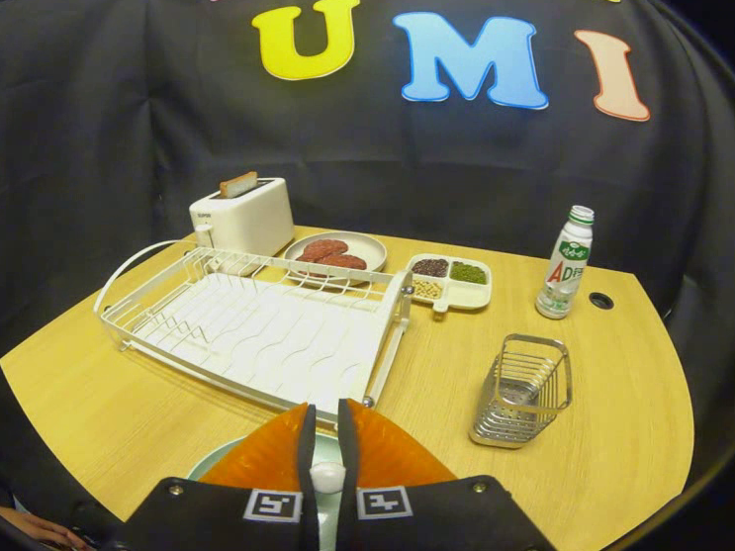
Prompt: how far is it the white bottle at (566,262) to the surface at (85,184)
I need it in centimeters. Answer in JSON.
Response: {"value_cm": 115.1}

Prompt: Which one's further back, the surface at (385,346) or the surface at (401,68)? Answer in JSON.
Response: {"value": "surface at (401,68)"}

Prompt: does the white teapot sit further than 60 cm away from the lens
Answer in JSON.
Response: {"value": null}

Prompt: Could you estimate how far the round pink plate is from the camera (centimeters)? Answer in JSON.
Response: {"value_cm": null}

